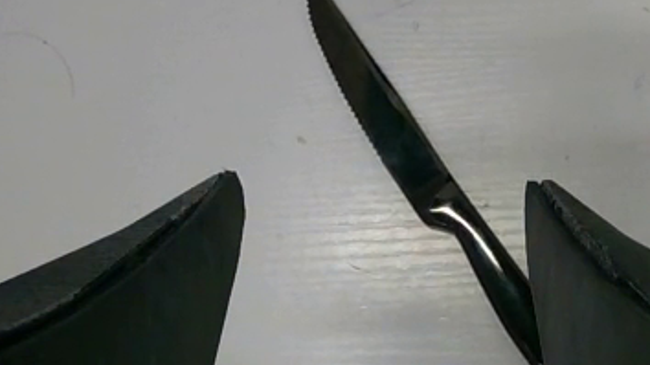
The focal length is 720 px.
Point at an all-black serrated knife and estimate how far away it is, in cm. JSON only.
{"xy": [401, 143], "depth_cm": 27.8}
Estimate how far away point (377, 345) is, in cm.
26.0
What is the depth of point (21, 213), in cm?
29.9
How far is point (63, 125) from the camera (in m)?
0.308
